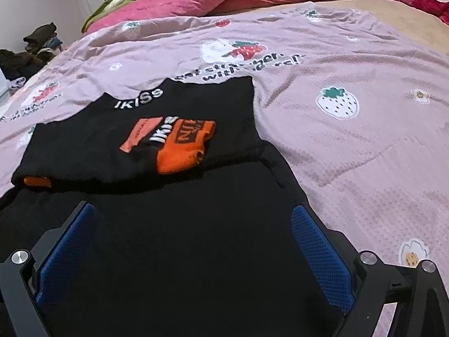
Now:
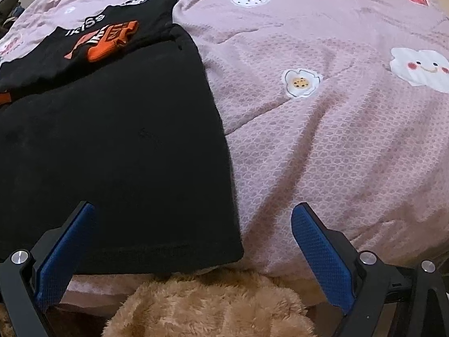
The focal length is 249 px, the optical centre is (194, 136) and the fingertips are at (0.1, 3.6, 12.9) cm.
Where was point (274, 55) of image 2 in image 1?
[388, 220]
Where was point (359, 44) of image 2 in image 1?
out of view
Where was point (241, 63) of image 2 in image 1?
[359, 232]
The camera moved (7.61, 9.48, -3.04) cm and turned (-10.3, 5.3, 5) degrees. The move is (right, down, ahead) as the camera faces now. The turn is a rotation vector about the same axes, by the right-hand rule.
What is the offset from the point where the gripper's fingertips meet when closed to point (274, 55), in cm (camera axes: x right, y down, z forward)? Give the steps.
In image 1: (388, 220)
Lens distortion: too large to triangulate
Depth by eye: about 19.5 cm
Right of the camera: about 6.8 cm
Down from the camera: about -6.9 cm
Offset = (right, down, depth) - fingertips = (6.8, -6.9, 19.5) - (0.1, 3.6, 12.9) = (6.7, -10.5, 6.6) cm
Would closing now pinch that exact spot? no
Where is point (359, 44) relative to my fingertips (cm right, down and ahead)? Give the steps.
In image 1: out of view, so can't triangulate
Depth by eye: about 18.2 cm
Right of the camera: about 15.4 cm
Down from the camera: about -8.6 cm
Offset = (right, down, depth) - fingertips = (15.4, -8.6, 18.2) - (0.1, 3.6, 12.9) = (15.3, -12.2, 5.3) cm
Would closing now pinch that exact spot? no
